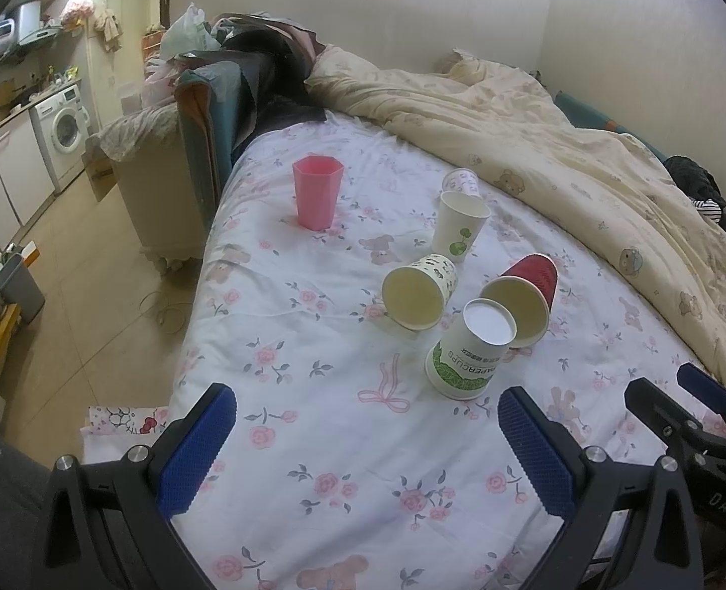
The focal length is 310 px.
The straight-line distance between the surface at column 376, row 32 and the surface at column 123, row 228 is 1553 millimeters.
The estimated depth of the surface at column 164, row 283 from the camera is 931 millimeters.
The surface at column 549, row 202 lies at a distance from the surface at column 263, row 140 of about 589 millimeters.
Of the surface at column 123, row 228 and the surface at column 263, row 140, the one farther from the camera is the surface at column 123, row 228.
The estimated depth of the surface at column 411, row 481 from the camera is 213 millimeters.
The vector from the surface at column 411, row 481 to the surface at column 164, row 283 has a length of 1047 millimeters.
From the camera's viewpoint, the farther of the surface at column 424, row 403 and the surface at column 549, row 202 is the surface at column 549, row 202.
